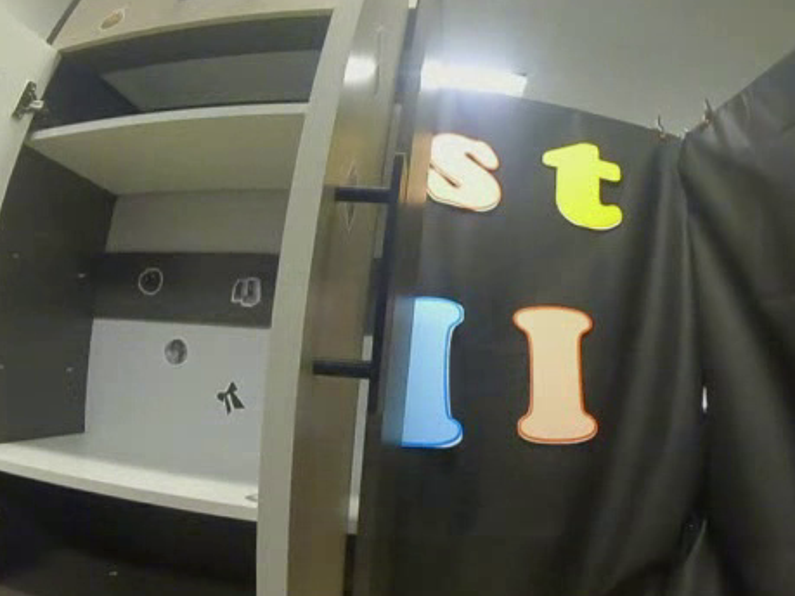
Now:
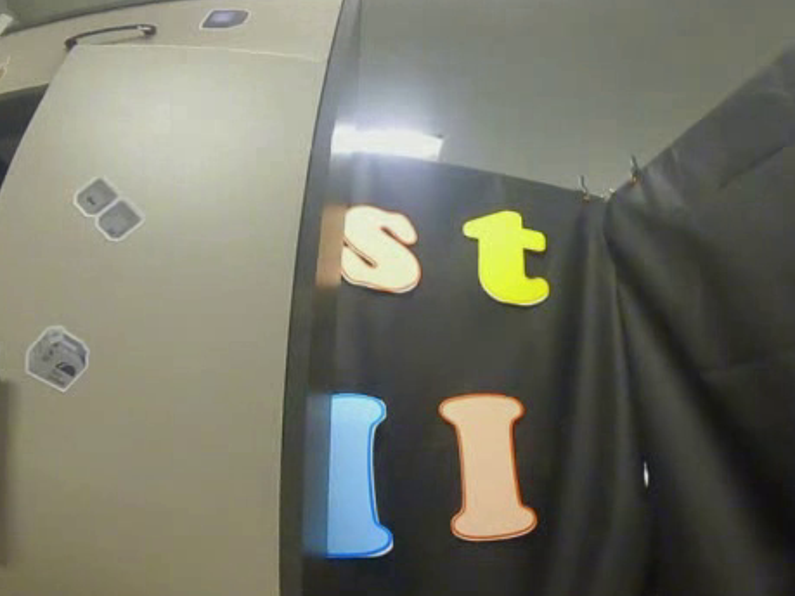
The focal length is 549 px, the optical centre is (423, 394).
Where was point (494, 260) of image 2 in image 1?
[571, 187]
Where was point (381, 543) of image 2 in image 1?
[452, 435]
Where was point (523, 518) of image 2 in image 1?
[585, 426]
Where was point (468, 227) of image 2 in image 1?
[548, 157]
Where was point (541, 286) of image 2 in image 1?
[614, 213]
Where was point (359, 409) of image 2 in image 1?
[439, 312]
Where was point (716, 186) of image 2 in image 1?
[779, 130]
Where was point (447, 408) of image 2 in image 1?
[521, 317]
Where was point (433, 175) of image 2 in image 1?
[517, 109]
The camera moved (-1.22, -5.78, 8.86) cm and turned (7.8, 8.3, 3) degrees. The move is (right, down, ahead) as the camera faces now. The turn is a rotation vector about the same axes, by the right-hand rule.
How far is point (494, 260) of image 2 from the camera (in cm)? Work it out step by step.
Match in image 1: (571, 187)
Lens distortion: too large to triangulate
Depth by eye ≈ 112.9 cm
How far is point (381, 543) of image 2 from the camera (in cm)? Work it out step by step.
Match in image 1: (452, 435)
Lens distortion: too large to triangulate
Depth by eye ≈ 86.0 cm
